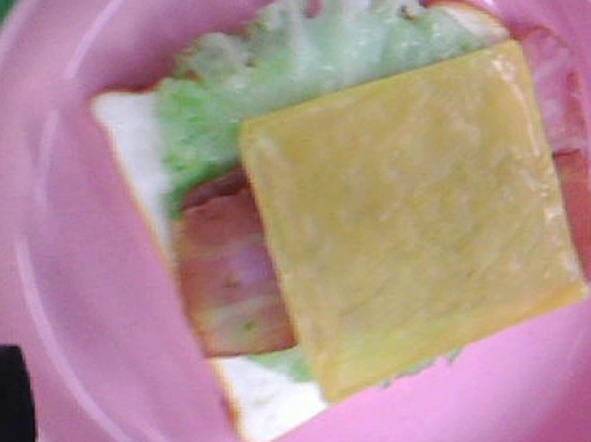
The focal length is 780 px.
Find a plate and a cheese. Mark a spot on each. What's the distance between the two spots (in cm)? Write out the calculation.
Plate: at (18, 161), depth ≈ 20.8 cm
Cheese: at (407, 209), depth ≈ 21.7 cm
Gap in the image plane ≈ 10.4 cm
Depth gap = 21.7 - 20.8 = 0.9 cm
Total distance = √(gap in the image plane² + depth gap²) = √(10.4² + 0.9²) = 10.4 cm
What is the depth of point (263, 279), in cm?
21.1
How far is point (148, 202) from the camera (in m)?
0.210
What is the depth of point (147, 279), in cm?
23.0
